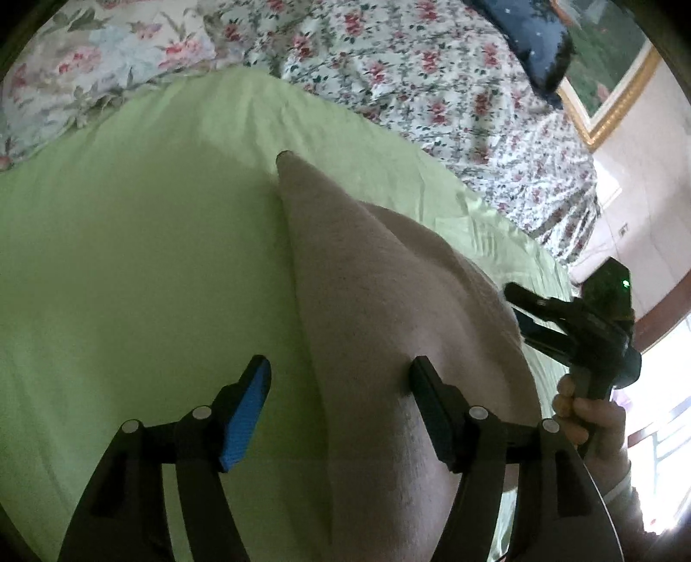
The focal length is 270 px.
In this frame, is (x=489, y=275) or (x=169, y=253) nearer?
(x=169, y=253)

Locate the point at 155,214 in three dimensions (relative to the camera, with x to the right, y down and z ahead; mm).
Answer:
(-145, -60, 168)

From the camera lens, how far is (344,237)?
0.563 feet

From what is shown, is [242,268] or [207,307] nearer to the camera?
[207,307]

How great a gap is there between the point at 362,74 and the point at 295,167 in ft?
1.05

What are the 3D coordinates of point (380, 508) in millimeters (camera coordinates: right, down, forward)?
(18, 98, 90)

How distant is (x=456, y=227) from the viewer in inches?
16.79

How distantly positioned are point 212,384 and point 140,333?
5.5 centimetres

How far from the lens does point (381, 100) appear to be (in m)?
0.41

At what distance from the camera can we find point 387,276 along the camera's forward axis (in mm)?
158

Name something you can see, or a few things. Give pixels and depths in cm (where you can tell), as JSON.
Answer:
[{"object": "floral quilt", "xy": [432, 74], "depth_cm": 34.6}, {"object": "light green sheet", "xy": [130, 260], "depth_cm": 14.3}, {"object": "floral pillow", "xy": [87, 74]}, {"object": "beige fuzzy garment", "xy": [380, 311], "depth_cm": 14.1}]

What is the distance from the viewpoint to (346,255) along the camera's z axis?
0.537 feet

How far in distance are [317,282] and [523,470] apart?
14.3cm

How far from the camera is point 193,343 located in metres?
0.14

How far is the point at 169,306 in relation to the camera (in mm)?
146

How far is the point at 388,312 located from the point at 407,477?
86 mm

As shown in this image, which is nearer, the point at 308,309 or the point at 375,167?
the point at 308,309

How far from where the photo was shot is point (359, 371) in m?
0.13
